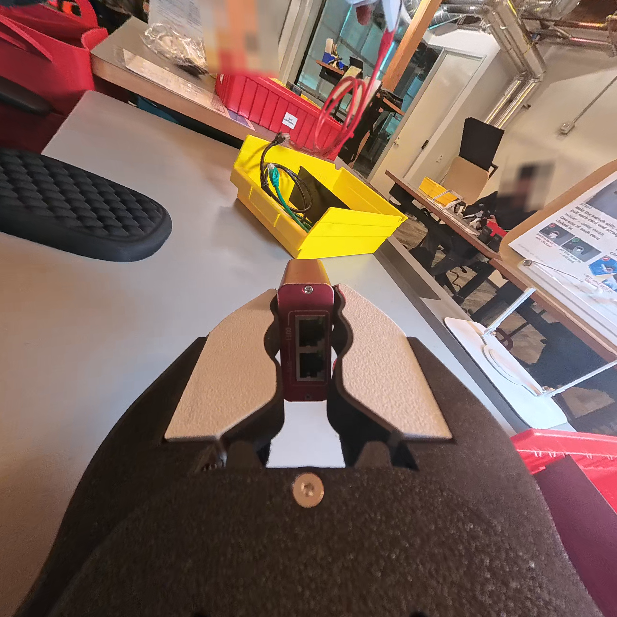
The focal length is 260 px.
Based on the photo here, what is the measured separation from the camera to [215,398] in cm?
7.2

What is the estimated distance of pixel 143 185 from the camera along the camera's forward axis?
369 millimetres

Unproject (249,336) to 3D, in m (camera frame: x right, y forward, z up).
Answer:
(-0.021, 0.094, -0.010)

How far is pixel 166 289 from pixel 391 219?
1.405ft

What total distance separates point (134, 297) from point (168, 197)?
0.21 metres

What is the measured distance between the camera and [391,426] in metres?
0.06

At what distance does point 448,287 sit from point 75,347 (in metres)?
3.02

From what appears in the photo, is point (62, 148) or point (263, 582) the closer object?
point (263, 582)

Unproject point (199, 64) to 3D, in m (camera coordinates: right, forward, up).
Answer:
(-0.351, 0.830, 0.782)

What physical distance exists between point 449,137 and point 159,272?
5826mm

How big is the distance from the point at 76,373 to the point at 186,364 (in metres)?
0.15

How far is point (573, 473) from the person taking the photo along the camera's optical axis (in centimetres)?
22.2

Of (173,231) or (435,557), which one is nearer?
(435,557)

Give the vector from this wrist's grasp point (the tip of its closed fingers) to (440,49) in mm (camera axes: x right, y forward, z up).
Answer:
(2356, 4479, 4620)

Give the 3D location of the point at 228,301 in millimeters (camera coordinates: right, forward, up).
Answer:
(-88, 285, 7)

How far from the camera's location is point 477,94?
13.641ft

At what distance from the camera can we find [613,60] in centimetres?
323.3

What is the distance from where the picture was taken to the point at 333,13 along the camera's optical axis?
466.0 centimetres

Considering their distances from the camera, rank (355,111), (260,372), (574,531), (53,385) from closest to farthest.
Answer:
(260,372) → (53,385) → (574,531) → (355,111)

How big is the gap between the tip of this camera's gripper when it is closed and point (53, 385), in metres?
0.17

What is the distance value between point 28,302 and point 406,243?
13.179 ft

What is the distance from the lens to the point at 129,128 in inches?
18.87

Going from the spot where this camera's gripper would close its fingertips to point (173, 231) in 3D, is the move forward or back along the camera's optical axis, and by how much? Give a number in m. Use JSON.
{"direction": "forward", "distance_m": 0.183}

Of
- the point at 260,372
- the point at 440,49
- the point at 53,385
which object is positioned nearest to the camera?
the point at 260,372

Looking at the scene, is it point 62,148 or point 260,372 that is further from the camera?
point 62,148

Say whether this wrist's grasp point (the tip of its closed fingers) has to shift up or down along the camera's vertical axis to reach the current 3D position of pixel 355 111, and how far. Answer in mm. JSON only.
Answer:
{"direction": "up", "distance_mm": 299}

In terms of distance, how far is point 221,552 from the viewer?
1.65 inches
